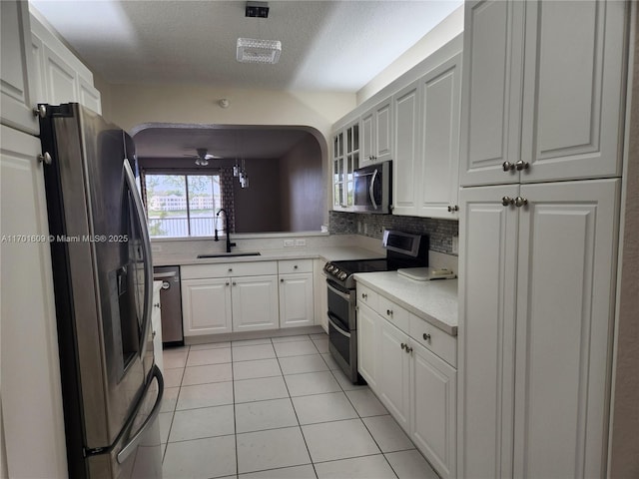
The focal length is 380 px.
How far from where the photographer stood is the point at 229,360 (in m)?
3.52

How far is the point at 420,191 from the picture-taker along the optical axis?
7.80 feet

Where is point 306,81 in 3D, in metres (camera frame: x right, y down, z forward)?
(-0.13, -1.58, 3.82)

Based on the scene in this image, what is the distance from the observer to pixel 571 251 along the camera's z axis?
1.04 metres

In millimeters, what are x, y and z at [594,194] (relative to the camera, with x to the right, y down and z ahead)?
(697, -115, 973)

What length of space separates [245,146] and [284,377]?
5.44m

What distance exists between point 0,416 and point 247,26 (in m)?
2.54

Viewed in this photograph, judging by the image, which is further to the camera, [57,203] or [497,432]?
[497,432]

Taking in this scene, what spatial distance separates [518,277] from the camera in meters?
1.22

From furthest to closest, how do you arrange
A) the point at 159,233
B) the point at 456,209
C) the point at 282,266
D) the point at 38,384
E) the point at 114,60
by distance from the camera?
1. the point at 159,233
2. the point at 282,266
3. the point at 114,60
4. the point at 456,209
5. the point at 38,384

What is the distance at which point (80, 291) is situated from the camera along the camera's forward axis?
3.78 feet

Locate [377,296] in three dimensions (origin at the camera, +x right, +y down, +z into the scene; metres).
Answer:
(0.38, 0.37, 2.48)

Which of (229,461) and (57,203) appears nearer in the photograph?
(57,203)

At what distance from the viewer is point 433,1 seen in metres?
2.30

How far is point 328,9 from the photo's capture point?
7.82 feet

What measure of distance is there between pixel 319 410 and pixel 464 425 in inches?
49.8

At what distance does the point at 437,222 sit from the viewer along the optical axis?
2854 millimetres

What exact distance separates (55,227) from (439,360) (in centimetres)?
159

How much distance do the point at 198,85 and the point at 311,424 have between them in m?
3.28

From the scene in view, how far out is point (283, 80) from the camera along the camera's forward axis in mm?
3760

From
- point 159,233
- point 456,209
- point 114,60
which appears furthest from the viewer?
point 159,233

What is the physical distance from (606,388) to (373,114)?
8.17 feet
